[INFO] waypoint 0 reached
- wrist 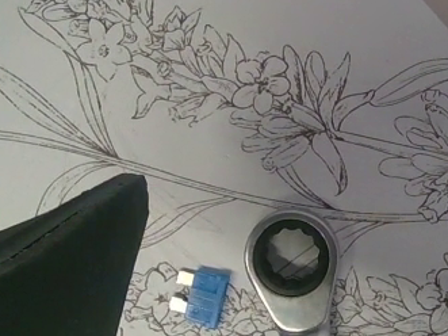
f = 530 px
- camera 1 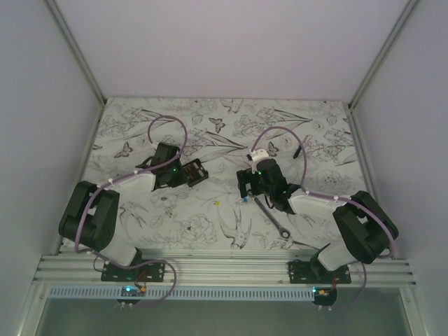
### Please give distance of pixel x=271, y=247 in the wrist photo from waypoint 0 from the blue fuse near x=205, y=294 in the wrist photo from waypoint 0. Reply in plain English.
The distance from pixel x=271, y=247 in the wrist photo from waypoint 0 to the blue fuse near x=205, y=294 in the wrist photo from waypoint 0 is 2.9 cm.

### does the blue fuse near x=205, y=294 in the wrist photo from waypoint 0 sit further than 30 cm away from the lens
nope

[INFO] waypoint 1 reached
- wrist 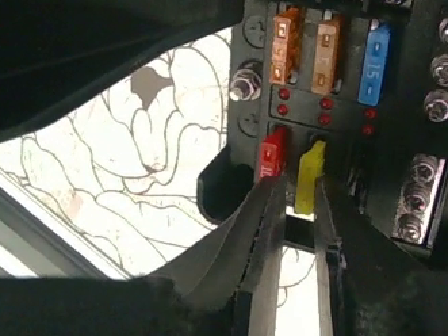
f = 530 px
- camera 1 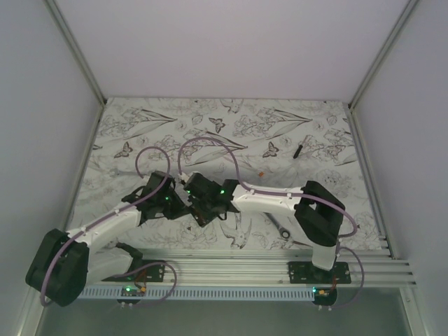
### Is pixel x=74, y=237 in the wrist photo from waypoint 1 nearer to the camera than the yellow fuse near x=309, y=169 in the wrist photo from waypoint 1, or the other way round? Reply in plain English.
Weighing the yellow fuse near x=309, y=169 in the wrist photo from waypoint 1 against pixel x=74, y=237 in the wrist photo from waypoint 1 for camera distance, the nearer is the yellow fuse near x=309, y=169 in the wrist photo from waypoint 1.

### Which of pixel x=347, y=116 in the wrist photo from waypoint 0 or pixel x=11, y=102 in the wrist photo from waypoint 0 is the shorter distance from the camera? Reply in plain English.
Weighing pixel x=347, y=116 in the wrist photo from waypoint 0 against pixel x=11, y=102 in the wrist photo from waypoint 0 for camera distance, the nearer is pixel x=347, y=116 in the wrist photo from waypoint 0.

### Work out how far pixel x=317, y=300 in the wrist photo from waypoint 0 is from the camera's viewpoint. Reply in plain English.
The depth of pixel x=317, y=300 in the wrist photo from waypoint 0 is 18.0 cm.

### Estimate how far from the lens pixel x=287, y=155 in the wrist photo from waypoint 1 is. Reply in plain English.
Looking through the camera, pixel x=287, y=155 in the wrist photo from waypoint 1 is about 15.9 cm away.

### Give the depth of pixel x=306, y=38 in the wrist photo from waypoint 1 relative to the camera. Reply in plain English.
The z-distance from the camera to pixel x=306, y=38 in the wrist photo from waypoint 1 is 14.2 cm.

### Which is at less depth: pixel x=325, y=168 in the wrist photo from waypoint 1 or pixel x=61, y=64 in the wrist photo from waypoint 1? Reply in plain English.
Between pixel x=325, y=168 in the wrist photo from waypoint 1 and pixel x=61, y=64 in the wrist photo from waypoint 1, the lens is nearest to pixel x=61, y=64 in the wrist photo from waypoint 1.

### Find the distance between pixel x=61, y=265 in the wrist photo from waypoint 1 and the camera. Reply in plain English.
The depth at pixel x=61, y=265 in the wrist photo from waypoint 1 is 24.6 cm.

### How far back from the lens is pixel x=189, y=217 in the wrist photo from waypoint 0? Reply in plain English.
Relative to the camera, pixel x=189, y=217 in the wrist photo from waypoint 0 sits at a depth of 20.0 cm.

